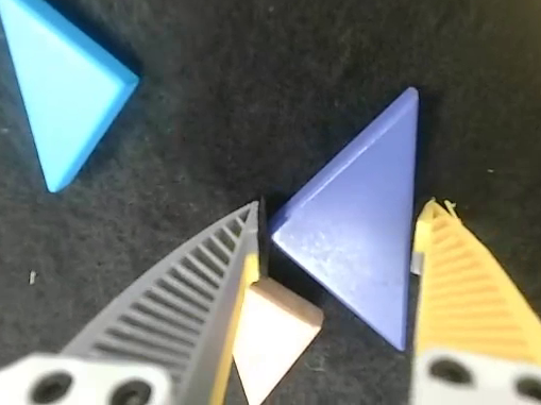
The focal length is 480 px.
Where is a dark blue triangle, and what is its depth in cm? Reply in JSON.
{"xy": [358, 225], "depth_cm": 10.6}
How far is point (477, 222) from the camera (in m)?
0.114
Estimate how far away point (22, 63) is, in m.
0.100
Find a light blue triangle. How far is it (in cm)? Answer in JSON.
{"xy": [67, 86], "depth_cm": 10.1}
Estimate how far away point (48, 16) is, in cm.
9.8
